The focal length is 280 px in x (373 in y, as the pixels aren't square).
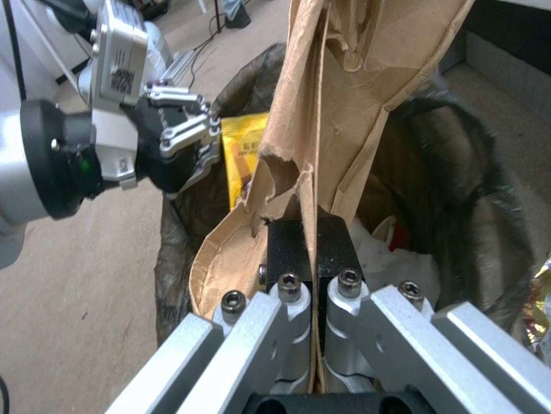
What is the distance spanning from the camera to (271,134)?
0.120 m

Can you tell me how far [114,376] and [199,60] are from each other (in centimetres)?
138.3

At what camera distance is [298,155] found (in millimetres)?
129

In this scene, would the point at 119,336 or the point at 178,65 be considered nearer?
the point at 119,336

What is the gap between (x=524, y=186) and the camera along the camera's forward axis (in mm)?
590

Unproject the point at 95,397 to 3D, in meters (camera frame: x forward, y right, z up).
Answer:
(0.728, -0.474, -0.376)

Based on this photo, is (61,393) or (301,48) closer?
(301,48)

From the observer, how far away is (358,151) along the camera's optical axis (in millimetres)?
157

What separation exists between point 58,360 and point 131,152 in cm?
89.9

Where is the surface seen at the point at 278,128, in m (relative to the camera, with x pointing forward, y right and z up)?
(0.120, 0.001, 0.025)

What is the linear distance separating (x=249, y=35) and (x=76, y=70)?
204.7 centimetres

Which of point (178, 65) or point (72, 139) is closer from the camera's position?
point (72, 139)

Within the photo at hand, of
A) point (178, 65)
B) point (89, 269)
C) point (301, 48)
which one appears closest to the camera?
point (301, 48)

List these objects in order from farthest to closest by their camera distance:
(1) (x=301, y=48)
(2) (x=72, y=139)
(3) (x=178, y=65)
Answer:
(3) (x=178, y=65) → (2) (x=72, y=139) → (1) (x=301, y=48)

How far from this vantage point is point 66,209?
0.217 m

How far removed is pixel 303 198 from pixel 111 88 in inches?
6.82

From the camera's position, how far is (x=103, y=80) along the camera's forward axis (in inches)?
8.06

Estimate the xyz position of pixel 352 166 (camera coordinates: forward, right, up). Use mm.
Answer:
(159, 44, 17)

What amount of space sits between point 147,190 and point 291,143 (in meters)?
1.151

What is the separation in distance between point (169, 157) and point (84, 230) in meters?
1.181

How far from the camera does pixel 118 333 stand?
0.810 metres

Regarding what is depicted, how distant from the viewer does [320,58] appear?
0.392 ft

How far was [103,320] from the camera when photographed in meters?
0.858
